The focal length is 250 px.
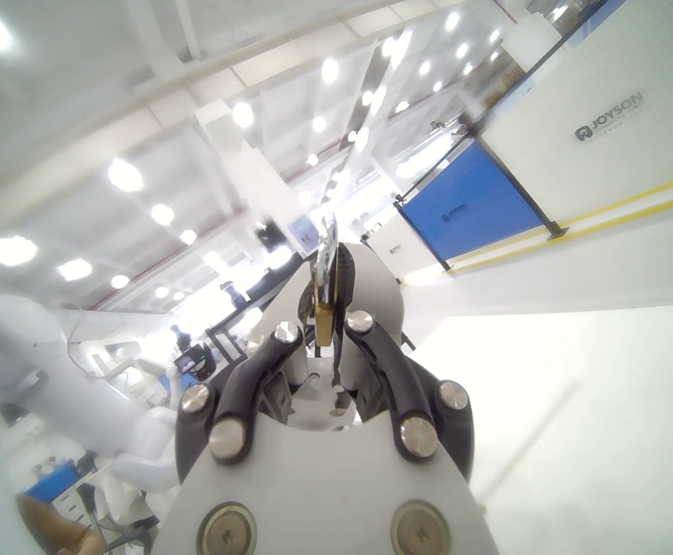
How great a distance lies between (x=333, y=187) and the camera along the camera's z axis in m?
6.481

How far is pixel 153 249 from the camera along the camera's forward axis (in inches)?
182.07

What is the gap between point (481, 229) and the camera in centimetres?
252.2

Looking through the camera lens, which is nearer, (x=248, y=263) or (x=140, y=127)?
(x=140, y=127)

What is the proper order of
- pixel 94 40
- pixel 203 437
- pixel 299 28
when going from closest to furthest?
pixel 203 437, pixel 94 40, pixel 299 28

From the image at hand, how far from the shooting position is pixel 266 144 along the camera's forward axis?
4.317 meters

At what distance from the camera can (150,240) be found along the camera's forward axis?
4.376m

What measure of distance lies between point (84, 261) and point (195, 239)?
1.803 m

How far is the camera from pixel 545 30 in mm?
4118

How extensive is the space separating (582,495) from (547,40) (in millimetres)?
6910

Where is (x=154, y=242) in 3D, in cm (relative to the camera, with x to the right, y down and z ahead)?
(-322.9, -38.8, 448.4)

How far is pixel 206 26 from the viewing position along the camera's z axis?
2540 millimetres

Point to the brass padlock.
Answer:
(324,320)

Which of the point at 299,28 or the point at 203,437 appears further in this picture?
the point at 299,28

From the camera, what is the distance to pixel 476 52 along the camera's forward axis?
5299 millimetres

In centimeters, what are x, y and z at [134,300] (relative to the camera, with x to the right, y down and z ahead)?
(-428.6, 79.6, 530.3)

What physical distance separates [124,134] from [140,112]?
30.2cm

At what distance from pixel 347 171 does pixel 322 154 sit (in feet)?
2.600
